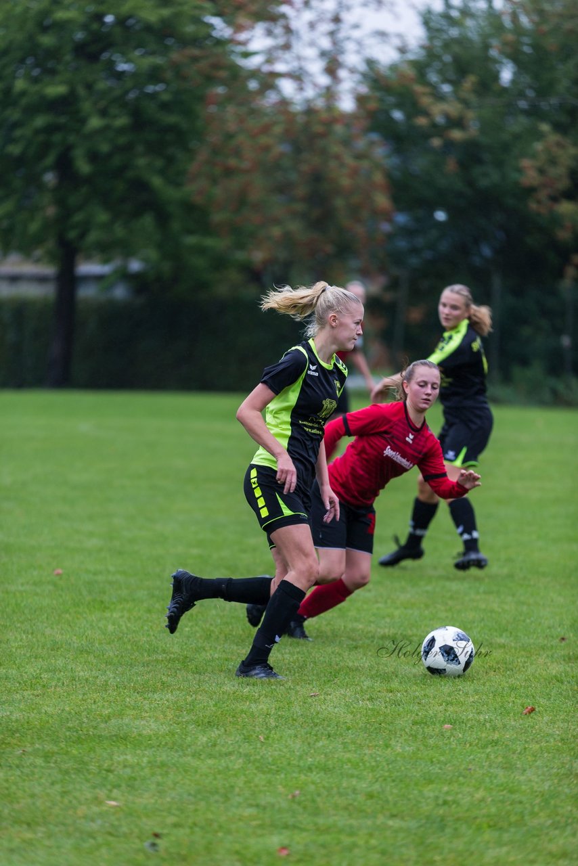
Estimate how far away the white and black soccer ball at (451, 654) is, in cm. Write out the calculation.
Opposite edges: (421, 651), (475, 651)
True size ≈ 27.1 cm
Size in pixels = 475 - 421 = 54 px
Focal length ≈ 2320 px
Distance = focal length * true size / size in pixels = 2320 * 27.1 / 54 = 1164.3 cm
